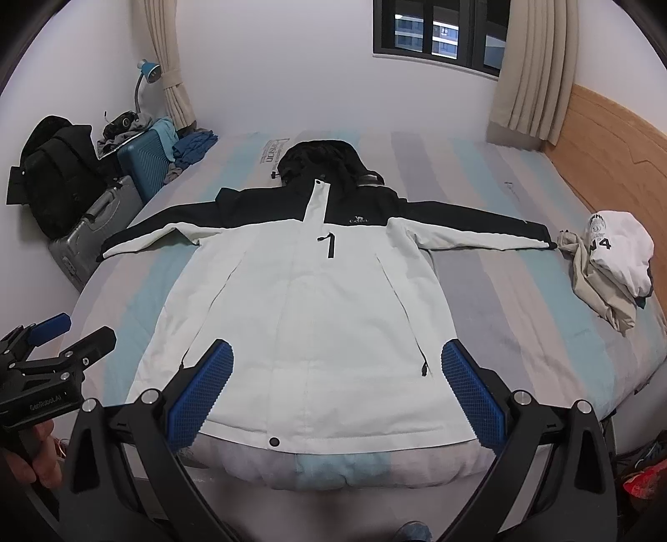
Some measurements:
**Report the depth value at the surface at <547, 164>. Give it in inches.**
38.1 inches or so.

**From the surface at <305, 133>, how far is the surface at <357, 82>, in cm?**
Around 36.0 centimeters.

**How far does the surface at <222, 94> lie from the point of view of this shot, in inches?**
The camera is 38.6 inches from the surface at <222, 94>.

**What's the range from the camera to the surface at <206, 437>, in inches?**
Around 12.0 inches.

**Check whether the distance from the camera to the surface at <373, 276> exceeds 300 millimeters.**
yes

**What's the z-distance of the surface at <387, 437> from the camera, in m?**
0.310 meters or so.

